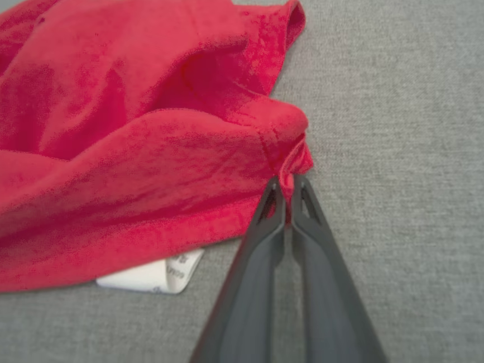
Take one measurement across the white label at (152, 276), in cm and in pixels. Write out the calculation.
Physical size ≈ 1.0 cm
Opposite edges: (149, 263), (157, 292)
Apparent size = √((157 - 149)² + (292 - 263)²) = 30 px
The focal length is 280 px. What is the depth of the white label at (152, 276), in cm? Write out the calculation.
Depth = focal length × physical size / apparent size = 280 × 1.0 / 30 = 9.3 cm
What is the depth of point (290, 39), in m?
0.146
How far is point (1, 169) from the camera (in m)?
0.101
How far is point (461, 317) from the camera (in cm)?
8.0
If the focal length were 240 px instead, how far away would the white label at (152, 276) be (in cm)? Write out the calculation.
Depth = focal length × physical size / apparent size = 240 × 1.0 / 30 = 8.0 cm
